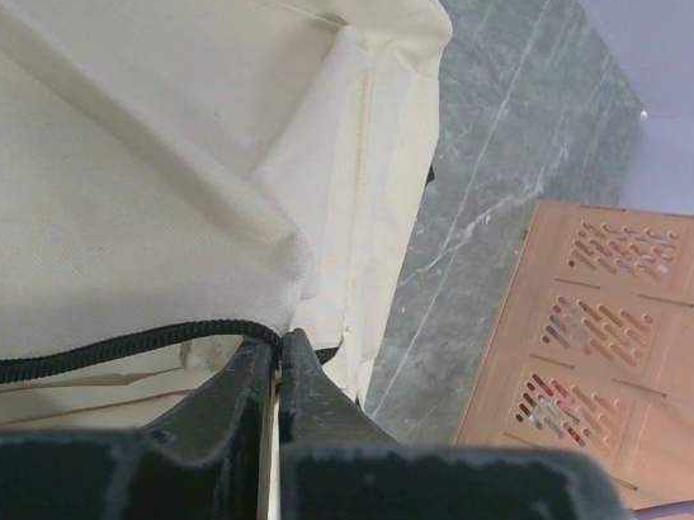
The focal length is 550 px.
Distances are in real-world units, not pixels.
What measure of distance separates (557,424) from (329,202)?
366 mm

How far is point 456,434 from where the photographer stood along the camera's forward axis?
0.566 meters

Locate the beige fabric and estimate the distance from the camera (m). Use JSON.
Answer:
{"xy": [86, 151], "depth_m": 0.201}

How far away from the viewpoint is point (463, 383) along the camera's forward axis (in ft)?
1.838

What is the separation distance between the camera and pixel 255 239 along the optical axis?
24.0cm

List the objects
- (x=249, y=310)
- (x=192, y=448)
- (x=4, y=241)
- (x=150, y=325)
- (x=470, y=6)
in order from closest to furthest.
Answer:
(x=192, y=448) < (x=4, y=241) < (x=150, y=325) < (x=249, y=310) < (x=470, y=6)

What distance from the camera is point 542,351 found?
544 millimetres

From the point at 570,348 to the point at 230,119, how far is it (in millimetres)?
418

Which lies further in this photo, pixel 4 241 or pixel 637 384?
pixel 637 384

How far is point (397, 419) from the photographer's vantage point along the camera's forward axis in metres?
0.484

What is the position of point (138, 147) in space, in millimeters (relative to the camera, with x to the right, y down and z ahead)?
(-83, -45, 212)

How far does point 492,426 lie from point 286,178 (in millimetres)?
398

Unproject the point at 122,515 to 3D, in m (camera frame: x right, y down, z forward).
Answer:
(-0.013, 0.015, 0.031)

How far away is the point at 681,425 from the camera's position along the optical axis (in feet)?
1.523

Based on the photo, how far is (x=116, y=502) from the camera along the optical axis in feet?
0.099

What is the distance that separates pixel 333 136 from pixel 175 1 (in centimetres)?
9.3

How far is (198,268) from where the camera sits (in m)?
0.229
